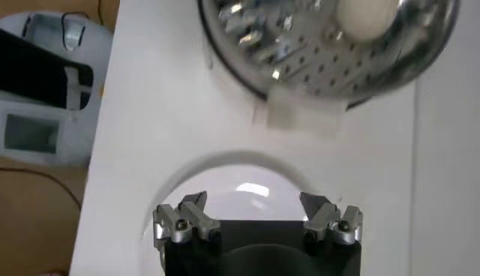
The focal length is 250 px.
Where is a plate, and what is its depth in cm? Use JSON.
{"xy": [247, 181], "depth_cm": 41.8}
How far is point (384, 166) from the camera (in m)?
0.473
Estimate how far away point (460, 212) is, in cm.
47.7
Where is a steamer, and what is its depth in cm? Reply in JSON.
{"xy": [300, 68], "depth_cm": 31.3}
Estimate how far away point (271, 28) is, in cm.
31.2
